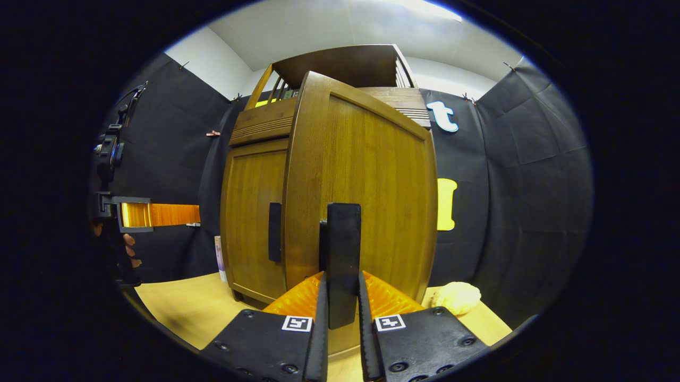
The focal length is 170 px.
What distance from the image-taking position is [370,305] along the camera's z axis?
0.079 m

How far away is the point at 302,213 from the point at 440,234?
913mm

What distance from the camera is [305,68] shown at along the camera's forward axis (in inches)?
23.18

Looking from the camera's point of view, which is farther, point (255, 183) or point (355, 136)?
point (255, 183)

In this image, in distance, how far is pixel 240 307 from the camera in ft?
1.214

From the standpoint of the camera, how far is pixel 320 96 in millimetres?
160

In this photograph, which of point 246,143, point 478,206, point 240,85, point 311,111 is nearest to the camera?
point 311,111

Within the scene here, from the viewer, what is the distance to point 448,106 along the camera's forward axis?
840mm

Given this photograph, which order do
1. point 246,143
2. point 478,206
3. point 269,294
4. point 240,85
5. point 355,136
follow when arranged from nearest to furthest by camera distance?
point 355,136 → point 269,294 → point 246,143 → point 478,206 → point 240,85

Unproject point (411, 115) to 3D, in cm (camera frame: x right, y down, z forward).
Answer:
(15.4, -19.5, 31.2)

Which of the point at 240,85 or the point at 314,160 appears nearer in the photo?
the point at 314,160

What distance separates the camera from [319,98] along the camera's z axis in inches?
6.27

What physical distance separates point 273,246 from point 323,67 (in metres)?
0.848

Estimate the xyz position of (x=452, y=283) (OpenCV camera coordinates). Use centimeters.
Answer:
(41.2, 37.1, 44.9)

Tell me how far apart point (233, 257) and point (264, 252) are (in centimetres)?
13.0

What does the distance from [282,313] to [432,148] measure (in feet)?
1.171

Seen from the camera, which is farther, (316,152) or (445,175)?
(445,175)

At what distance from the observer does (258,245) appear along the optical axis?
365mm

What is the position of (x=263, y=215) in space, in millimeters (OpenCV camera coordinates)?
(-181, 55, 368)

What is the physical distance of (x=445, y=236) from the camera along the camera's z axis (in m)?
0.804

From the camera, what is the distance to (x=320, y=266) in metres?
0.147

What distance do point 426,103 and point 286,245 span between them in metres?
1.207

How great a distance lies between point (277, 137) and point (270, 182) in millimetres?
129
